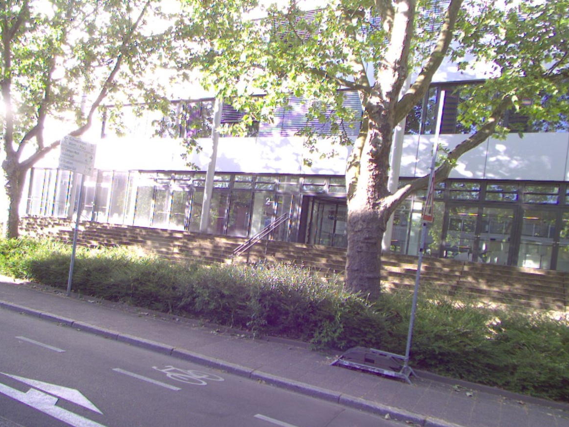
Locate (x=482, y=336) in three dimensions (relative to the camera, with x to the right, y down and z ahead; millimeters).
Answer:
(3037, 1857, 7933)

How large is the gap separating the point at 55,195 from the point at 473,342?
2862 centimetres

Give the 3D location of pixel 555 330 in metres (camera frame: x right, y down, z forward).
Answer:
(4.35, 1.86, 8.49)

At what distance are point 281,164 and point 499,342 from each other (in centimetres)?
1629

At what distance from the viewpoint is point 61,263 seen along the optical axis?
1159 centimetres

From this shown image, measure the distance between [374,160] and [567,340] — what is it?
13.3 ft

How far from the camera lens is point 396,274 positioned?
50.5 feet

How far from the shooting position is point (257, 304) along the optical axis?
28.4 ft

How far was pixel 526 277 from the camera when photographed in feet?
49.1

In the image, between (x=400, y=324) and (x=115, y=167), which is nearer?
(x=400, y=324)

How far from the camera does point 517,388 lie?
7.24 meters

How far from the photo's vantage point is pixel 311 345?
27.2 feet

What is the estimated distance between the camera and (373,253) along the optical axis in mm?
8881

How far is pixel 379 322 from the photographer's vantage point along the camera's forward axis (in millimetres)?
8018

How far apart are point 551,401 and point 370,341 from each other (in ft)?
8.21

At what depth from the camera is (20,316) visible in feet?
27.5

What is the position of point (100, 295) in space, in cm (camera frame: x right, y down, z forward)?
(-418, 179, 1050)

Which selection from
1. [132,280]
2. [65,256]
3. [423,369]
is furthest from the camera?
[65,256]

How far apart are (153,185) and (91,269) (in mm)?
16233

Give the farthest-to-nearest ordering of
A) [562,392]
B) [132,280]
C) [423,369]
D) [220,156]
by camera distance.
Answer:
1. [220,156]
2. [132,280]
3. [423,369]
4. [562,392]

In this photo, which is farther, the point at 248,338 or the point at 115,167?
the point at 115,167

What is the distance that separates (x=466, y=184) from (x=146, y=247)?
49.6 ft

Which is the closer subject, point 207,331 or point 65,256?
point 207,331
